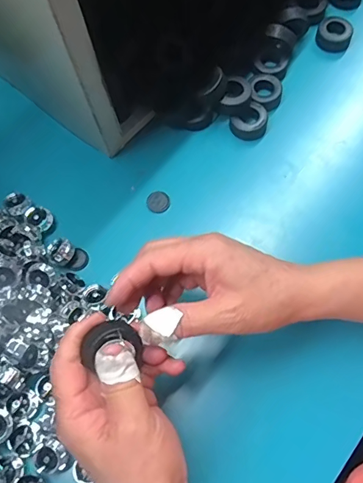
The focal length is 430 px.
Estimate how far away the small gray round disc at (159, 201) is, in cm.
40.4
